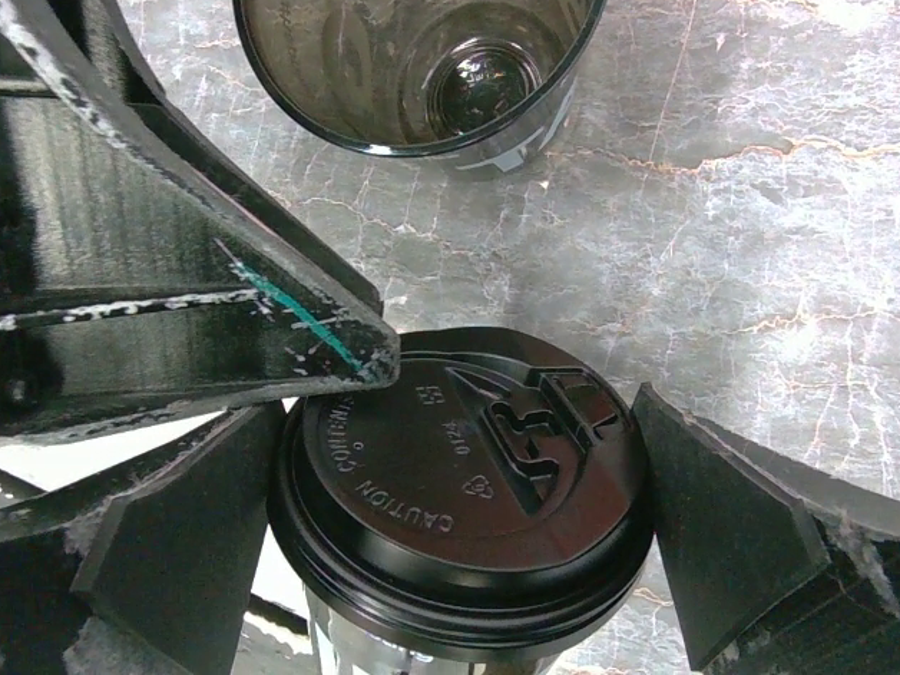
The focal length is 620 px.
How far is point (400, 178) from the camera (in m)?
0.237
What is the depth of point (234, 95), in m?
0.250
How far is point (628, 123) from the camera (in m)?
0.219
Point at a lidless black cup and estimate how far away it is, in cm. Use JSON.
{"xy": [420, 72], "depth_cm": 23.0}
